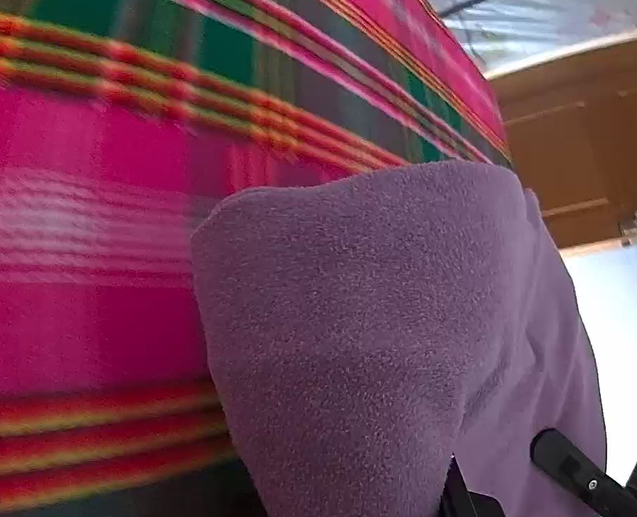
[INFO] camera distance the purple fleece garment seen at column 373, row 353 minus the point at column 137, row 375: -39 mm
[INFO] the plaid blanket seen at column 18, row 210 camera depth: 106 mm
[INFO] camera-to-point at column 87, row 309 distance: 116 mm
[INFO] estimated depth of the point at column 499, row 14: 1432 mm
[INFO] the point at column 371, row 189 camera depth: 98 mm
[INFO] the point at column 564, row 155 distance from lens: 1190 mm
